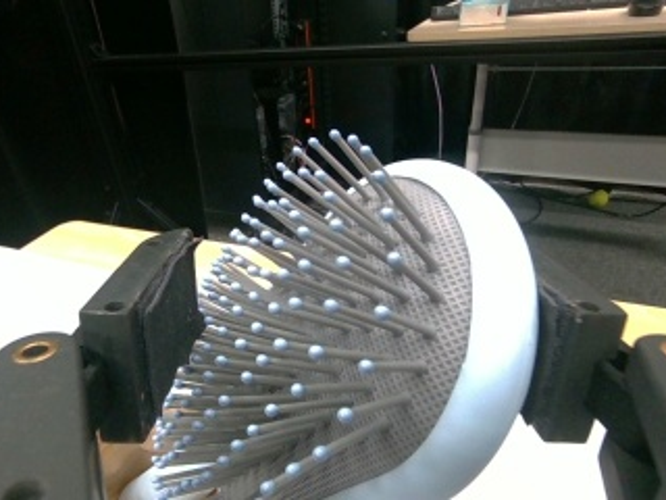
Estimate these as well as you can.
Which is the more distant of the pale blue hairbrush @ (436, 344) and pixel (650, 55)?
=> pixel (650, 55)
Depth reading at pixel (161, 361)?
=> 8.0 centimetres
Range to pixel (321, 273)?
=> 9.1 centimetres
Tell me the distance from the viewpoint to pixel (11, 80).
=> 111.6 centimetres
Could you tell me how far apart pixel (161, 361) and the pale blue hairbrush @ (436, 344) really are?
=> 4.9 centimetres
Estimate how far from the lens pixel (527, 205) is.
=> 190.9 centimetres
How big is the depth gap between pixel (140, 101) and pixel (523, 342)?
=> 121.5 centimetres
